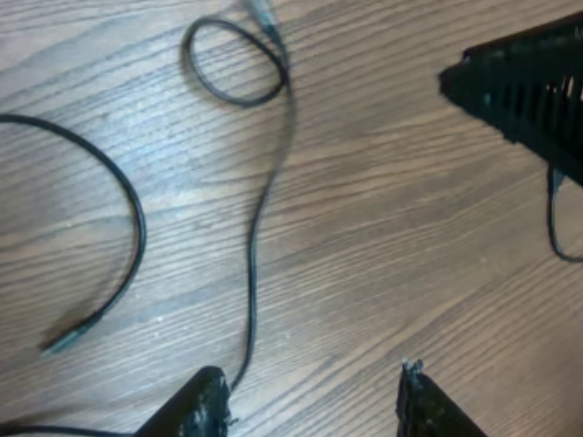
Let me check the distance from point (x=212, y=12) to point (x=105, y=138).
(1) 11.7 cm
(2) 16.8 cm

1

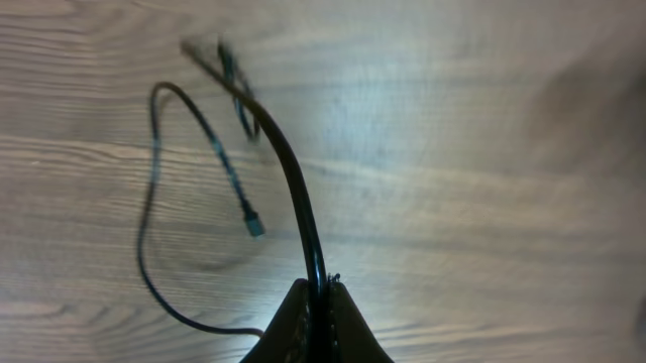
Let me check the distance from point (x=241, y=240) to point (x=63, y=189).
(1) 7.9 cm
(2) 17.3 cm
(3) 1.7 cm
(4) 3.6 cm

2

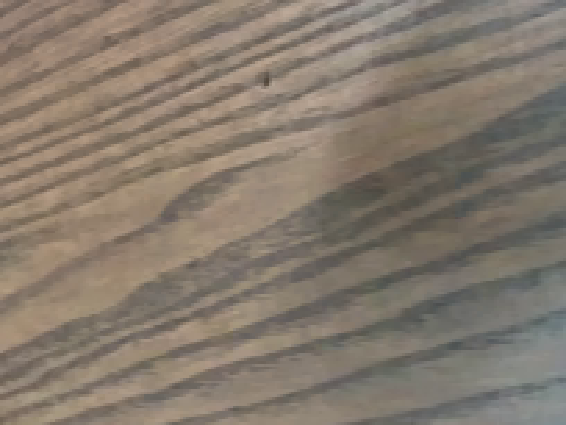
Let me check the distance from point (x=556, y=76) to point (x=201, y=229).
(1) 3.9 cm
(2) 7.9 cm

2

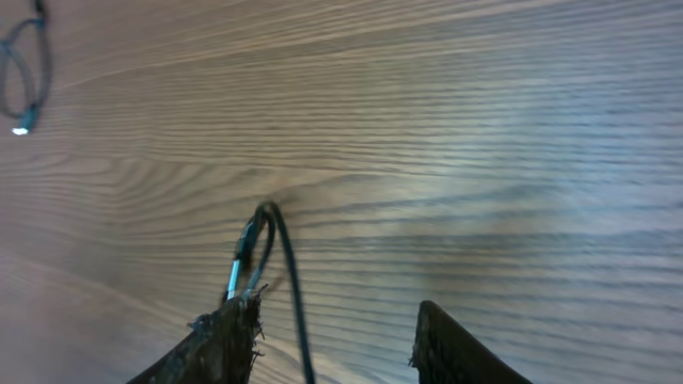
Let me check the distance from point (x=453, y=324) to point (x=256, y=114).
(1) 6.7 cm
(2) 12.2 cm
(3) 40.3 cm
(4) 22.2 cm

4

